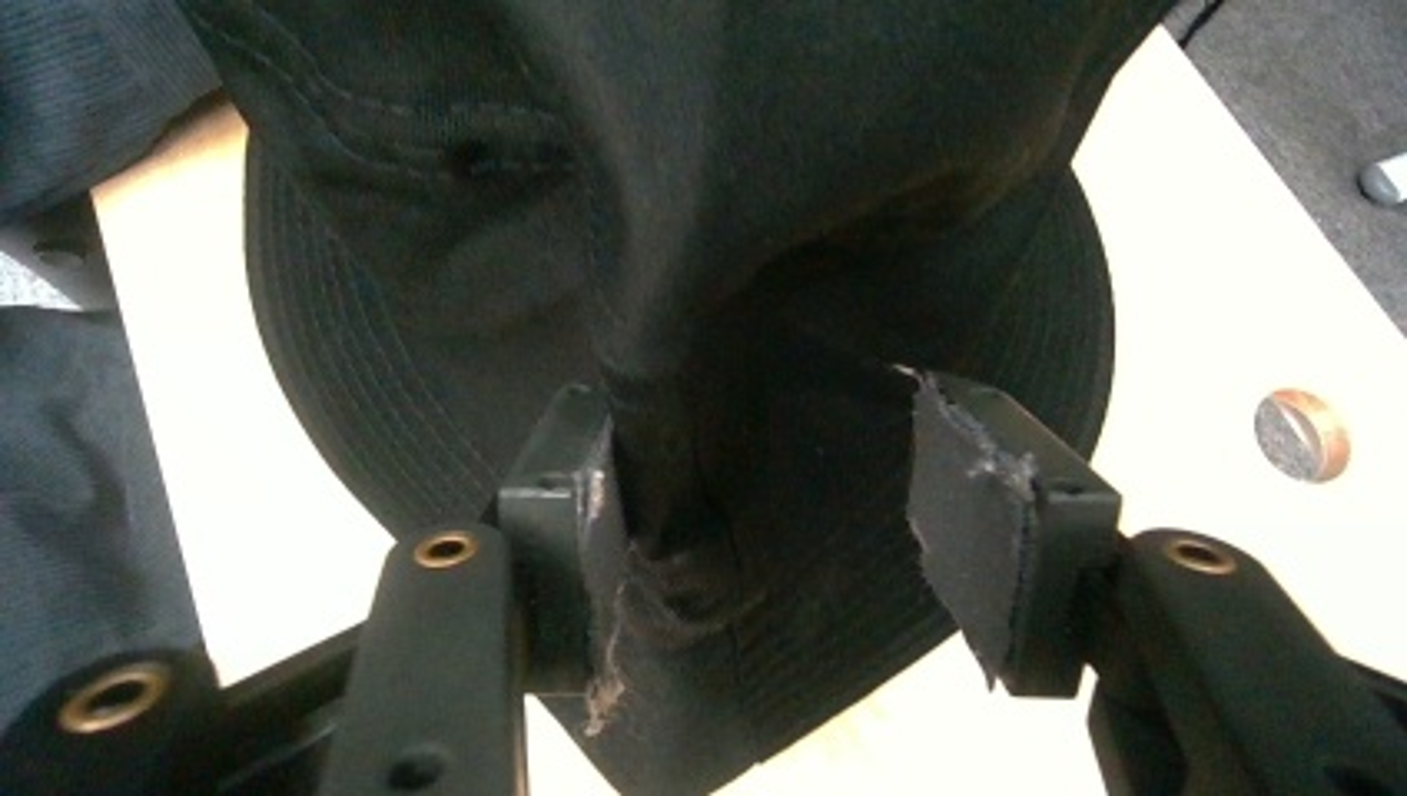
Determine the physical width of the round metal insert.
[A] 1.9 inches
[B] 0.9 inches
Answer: A
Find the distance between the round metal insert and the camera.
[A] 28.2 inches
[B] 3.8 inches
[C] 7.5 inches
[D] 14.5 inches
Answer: D
